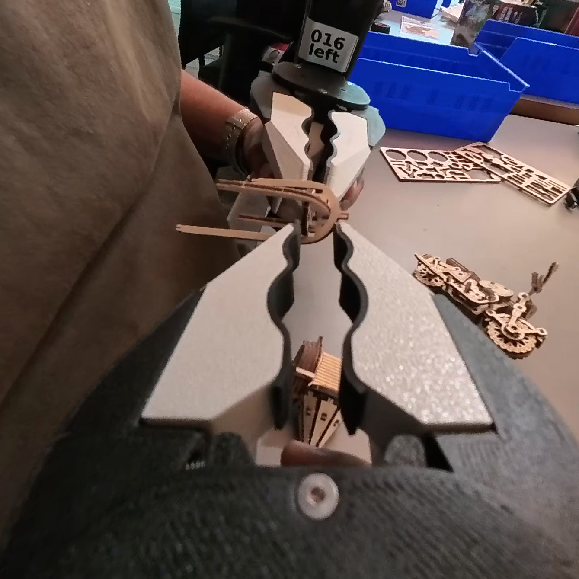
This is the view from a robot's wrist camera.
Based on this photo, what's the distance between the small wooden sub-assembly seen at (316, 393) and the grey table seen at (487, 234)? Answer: 312 millimetres
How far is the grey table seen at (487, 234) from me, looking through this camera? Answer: 397 millimetres
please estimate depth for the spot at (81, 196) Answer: 140 millimetres
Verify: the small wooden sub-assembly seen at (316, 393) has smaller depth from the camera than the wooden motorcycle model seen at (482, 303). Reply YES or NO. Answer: YES
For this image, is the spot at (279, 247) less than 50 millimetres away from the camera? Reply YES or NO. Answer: NO
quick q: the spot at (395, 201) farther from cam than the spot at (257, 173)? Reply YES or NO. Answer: YES
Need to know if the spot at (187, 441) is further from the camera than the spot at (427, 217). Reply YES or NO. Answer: NO
